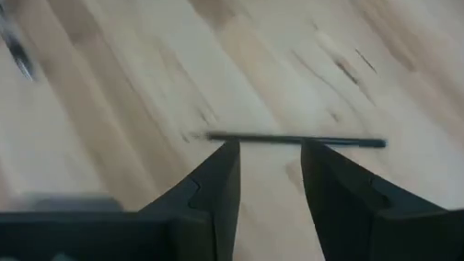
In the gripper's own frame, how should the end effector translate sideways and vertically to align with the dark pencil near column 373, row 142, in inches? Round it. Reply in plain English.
The alignment correction needed for the dark pencil near column 373, row 142 in gripper coordinates is 4 in to the right and 3 in down.
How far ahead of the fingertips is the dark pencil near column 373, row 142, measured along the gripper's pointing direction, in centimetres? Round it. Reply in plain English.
Counting only the direction the gripper points, the dark pencil near column 373, row 142 is ahead of the jaw tips by 14 cm.
